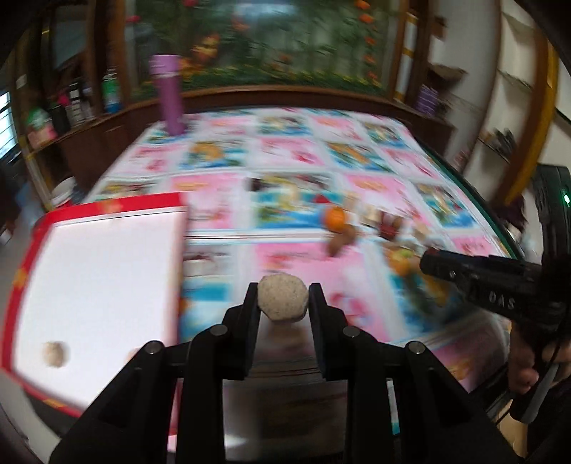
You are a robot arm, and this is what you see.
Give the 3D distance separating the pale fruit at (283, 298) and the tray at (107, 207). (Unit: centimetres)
27.8

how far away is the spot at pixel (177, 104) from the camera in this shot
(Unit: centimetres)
42.0

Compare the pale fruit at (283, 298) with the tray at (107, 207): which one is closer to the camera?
pale fruit

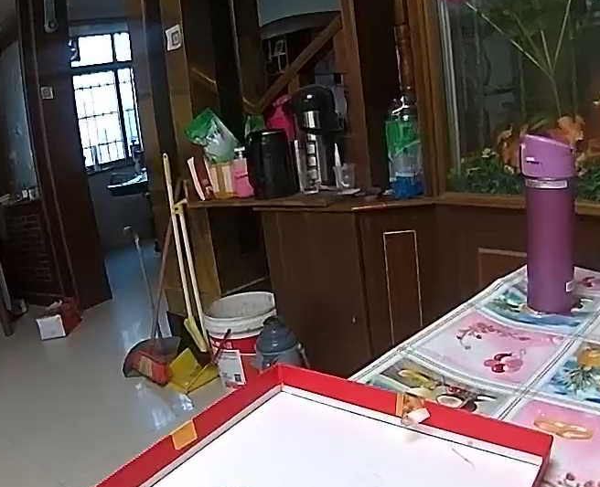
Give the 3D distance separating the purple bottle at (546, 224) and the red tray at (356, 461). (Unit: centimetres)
40.0

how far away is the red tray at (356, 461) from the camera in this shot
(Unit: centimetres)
40.0

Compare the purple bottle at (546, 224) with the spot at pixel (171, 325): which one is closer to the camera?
purple bottle at (546, 224)

